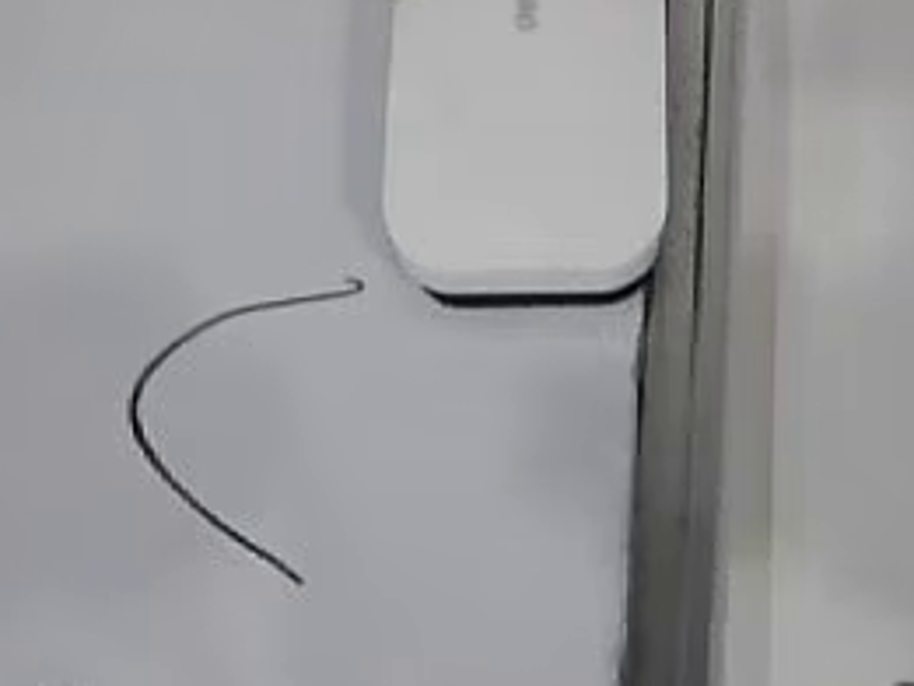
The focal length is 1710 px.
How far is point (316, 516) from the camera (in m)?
0.37
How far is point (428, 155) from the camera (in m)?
0.38
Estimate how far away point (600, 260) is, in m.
0.37
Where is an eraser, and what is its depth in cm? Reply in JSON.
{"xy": [523, 54], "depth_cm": 39.0}
